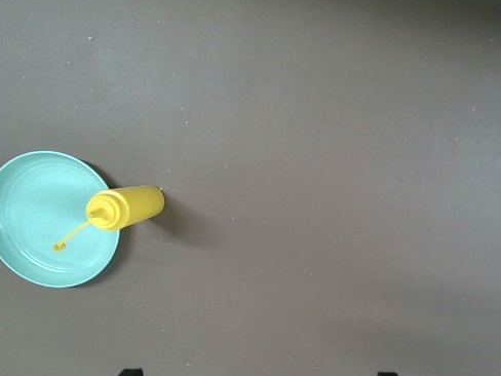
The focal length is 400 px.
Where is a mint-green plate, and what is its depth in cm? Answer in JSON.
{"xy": [37, 195], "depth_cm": 58.0}
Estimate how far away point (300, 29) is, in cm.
54.6
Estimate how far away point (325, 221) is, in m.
0.59
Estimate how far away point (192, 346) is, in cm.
62.2
